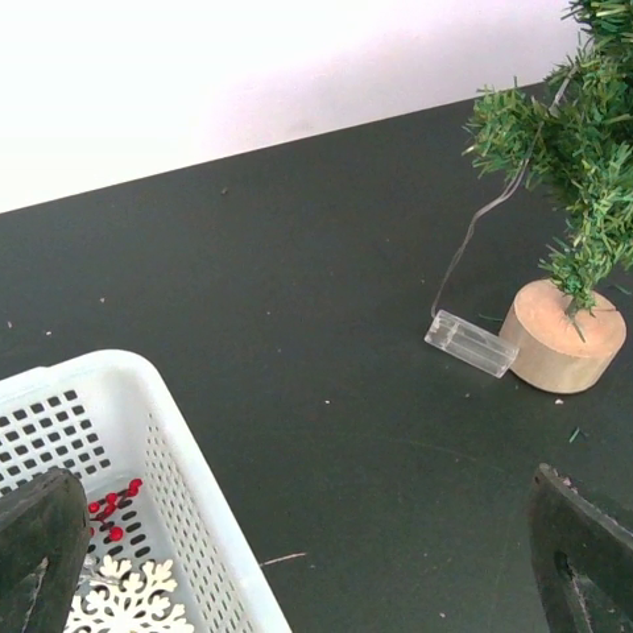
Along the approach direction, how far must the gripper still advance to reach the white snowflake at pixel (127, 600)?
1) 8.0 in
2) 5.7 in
2)
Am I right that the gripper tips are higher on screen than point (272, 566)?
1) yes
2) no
1)
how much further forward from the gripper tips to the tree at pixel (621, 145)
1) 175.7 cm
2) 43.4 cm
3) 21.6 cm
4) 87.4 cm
3)
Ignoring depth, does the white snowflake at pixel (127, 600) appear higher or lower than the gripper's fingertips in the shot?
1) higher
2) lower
2)
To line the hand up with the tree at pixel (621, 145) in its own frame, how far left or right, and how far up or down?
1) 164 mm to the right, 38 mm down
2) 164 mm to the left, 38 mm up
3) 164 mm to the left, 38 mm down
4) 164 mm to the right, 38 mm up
4)
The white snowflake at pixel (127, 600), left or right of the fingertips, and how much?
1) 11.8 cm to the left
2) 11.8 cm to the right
1)
